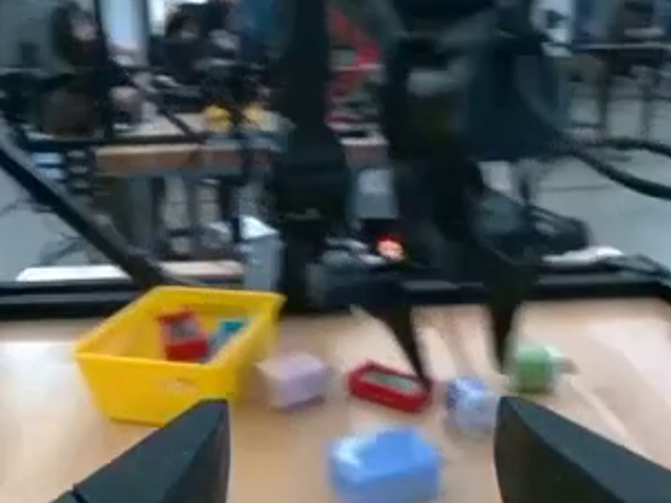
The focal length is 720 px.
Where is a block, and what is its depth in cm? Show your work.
Location: (382, 459)
Opposite edges: (330, 482), (439, 459)
Span in the image = √((439 - 330)² + (482 - 459)²) = 111 px
Physical span ≈ 6.4 cm
Depth = focal length × physical span / span in the image = 720 × 6.4 / 111 = 41.5 cm
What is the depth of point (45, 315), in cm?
73.4
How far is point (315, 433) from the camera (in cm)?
50.3
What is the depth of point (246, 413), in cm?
53.1
